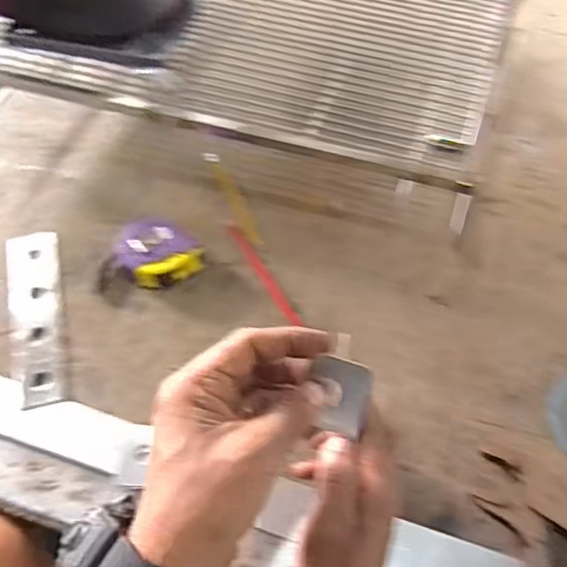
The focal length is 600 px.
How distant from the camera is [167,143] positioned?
28.30 inches

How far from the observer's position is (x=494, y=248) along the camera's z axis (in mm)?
634

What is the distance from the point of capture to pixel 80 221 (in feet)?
2.19

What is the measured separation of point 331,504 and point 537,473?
0.22 meters

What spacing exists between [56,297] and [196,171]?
20.7 centimetres

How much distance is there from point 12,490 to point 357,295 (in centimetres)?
34.8

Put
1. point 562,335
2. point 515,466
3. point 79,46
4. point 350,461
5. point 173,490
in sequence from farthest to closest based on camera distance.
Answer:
point 79,46 → point 562,335 → point 515,466 → point 350,461 → point 173,490

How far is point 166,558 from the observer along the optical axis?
269 mm

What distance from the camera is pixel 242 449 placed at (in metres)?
0.28

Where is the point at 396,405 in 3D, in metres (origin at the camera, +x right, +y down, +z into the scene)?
(0.102, 0.110, 0.532)

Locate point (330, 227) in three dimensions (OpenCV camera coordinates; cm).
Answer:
(5.1, -5.8, 64.2)

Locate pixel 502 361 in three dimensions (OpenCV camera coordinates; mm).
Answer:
(201, 71, 536)

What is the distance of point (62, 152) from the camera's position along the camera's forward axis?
2.411 ft

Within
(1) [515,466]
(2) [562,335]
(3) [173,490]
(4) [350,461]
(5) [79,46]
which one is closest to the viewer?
(3) [173,490]

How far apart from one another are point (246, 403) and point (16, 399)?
0.961 ft

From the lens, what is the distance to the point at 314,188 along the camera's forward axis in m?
0.67

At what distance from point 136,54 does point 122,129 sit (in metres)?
0.10

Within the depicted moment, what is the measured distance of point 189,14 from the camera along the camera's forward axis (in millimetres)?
713

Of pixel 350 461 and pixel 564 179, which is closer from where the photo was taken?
pixel 350 461

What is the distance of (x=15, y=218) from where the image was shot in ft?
2.24

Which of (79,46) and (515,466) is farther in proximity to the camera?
(79,46)

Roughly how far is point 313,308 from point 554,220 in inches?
11.31

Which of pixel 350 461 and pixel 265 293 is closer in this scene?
pixel 350 461
